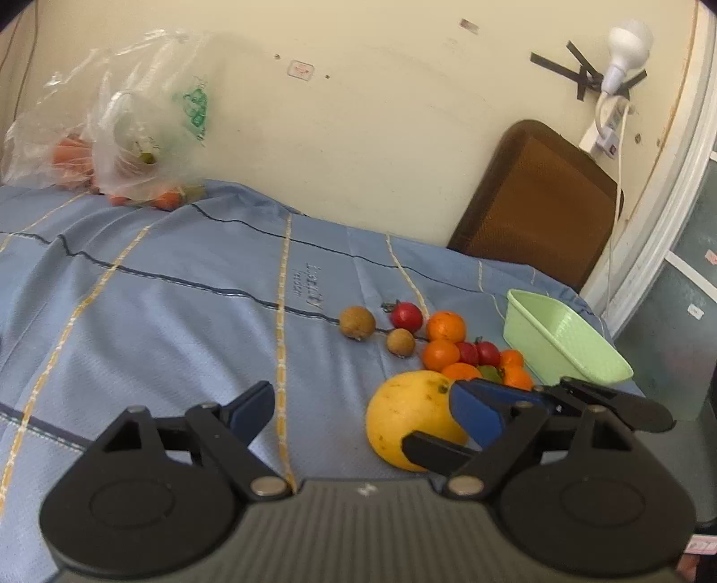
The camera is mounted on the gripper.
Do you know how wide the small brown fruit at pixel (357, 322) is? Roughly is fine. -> 29 mm
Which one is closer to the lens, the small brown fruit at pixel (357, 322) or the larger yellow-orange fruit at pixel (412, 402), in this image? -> the larger yellow-orange fruit
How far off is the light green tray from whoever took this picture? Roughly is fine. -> 296 mm
